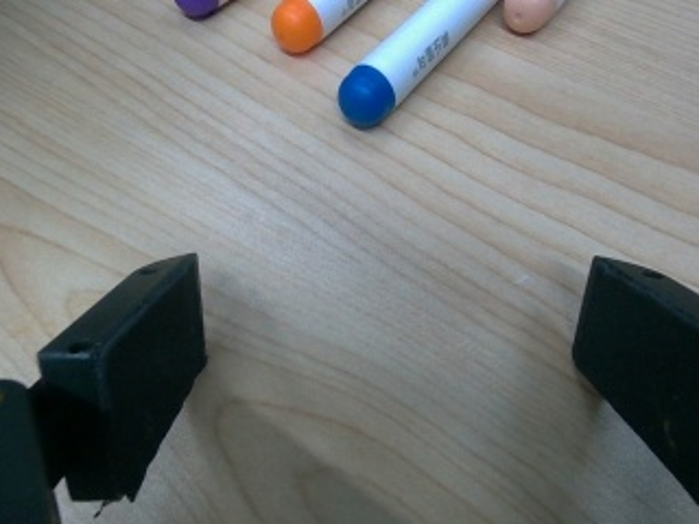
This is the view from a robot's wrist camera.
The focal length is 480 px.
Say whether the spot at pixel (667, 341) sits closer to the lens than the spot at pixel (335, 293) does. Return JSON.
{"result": true}

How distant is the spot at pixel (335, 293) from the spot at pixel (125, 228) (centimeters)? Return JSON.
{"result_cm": 5.5}

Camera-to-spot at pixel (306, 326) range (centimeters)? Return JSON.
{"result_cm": 10.6}

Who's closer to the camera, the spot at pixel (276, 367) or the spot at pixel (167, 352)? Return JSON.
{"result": "spot at pixel (167, 352)"}

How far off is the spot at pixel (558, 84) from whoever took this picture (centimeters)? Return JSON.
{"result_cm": 14.1}

